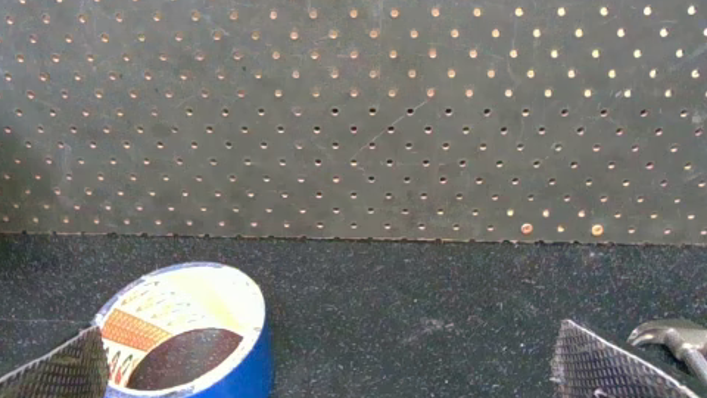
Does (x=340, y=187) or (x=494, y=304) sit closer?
(x=494, y=304)

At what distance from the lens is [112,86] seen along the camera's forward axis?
1.065 ft

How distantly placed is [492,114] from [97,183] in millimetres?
295

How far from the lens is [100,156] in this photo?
0.351 m

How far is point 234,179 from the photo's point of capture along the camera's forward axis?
35.5 centimetres

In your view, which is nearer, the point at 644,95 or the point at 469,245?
the point at 644,95

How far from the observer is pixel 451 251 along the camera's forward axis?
36.1 centimetres

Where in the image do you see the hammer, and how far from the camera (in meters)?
[687,342], 0.274 meters

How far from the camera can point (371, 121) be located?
329 mm

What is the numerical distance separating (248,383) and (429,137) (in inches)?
7.63

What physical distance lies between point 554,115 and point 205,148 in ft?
0.791

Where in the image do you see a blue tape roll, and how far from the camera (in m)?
(183, 347), 0.288 m

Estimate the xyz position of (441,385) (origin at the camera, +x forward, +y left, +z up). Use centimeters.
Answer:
(26.7, -4.7, -10.1)

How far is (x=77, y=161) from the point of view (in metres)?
0.354

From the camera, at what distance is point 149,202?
1.206 feet

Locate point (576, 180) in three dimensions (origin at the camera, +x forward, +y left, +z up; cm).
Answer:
(34.3, -15.5, 1.3)

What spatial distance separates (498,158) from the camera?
0.338 m

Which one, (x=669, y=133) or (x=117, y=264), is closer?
(x=669, y=133)

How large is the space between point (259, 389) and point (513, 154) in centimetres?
22.1
